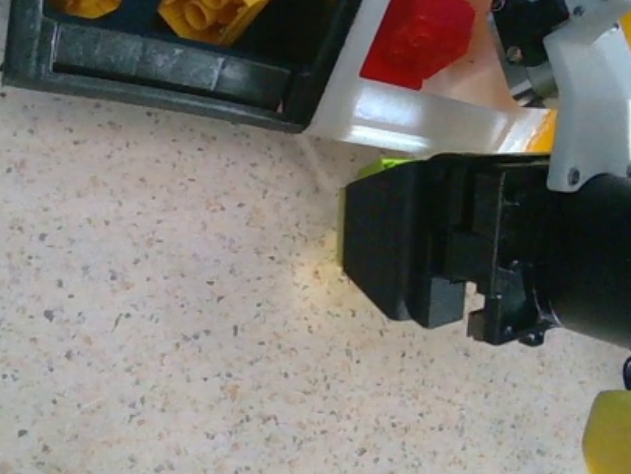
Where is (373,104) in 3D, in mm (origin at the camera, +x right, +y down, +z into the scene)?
(25, -57, 261)

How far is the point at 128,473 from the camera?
0.707ft

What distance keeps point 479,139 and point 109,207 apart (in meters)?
0.177

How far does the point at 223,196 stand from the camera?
260mm

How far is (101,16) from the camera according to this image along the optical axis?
0.245 m

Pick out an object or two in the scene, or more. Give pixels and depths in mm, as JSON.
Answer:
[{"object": "black bin", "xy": [151, 86], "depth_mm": 218}]

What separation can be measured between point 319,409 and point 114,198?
0.122 metres

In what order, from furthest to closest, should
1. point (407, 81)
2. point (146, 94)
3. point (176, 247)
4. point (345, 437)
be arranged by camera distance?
point (407, 81)
point (345, 437)
point (176, 247)
point (146, 94)

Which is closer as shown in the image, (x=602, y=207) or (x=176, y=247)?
(x=602, y=207)

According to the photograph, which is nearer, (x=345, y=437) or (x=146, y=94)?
(x=146, y=94)

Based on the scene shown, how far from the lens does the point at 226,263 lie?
25.3 centimetres

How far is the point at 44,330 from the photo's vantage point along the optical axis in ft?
0.692

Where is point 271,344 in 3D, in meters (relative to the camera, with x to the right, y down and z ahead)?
(-0.019, 0.045, 0.256)

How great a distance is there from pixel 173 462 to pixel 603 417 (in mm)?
172

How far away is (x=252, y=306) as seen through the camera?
25.5 cm

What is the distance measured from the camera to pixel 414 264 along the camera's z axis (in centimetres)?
22.3

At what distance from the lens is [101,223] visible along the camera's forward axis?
230 mm

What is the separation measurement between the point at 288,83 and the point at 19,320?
0.440ft
